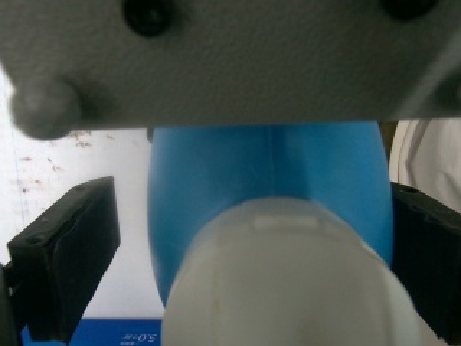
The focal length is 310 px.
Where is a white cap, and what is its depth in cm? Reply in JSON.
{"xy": [284, 283], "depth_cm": 5.3}
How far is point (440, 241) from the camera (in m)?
0.076
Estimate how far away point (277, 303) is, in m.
0.052
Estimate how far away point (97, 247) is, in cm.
9.1
